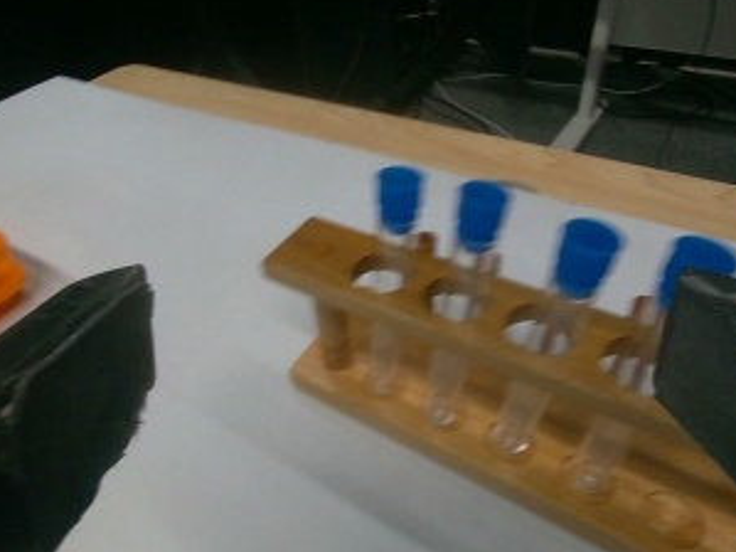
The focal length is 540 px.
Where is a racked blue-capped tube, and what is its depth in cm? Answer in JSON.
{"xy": [459, 301], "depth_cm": 18.5}
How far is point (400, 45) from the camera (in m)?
1.71
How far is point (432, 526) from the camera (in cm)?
21.1
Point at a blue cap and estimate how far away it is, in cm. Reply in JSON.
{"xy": [589, 242], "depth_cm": 14.3}
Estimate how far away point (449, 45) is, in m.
2.01
